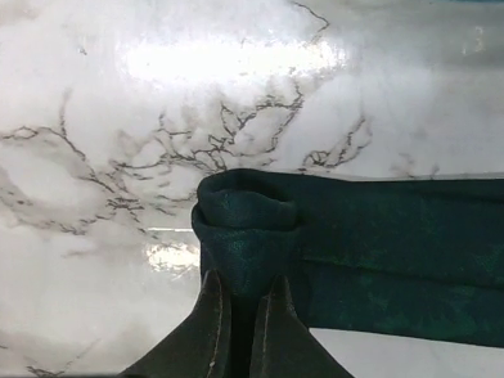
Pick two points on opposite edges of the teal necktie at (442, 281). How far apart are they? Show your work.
Physical span ≈ 5.9 cm
Opposite edges: (441, 340), (444, 182)
Span in the image = √((444 - 441)² + (340 - 182)²) = 158 px
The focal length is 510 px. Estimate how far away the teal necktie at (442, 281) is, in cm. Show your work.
Depth = focal length · physical span / span in the image = 510 · 5.9 / 158 = 19.0 cm
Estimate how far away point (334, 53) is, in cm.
17.8
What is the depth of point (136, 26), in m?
0.186
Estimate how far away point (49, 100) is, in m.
0.197
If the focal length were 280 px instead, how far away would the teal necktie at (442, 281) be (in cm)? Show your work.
Depth = focal length · physical span / span in the image = 280 · 5.9 / 158 = 10.5 cm
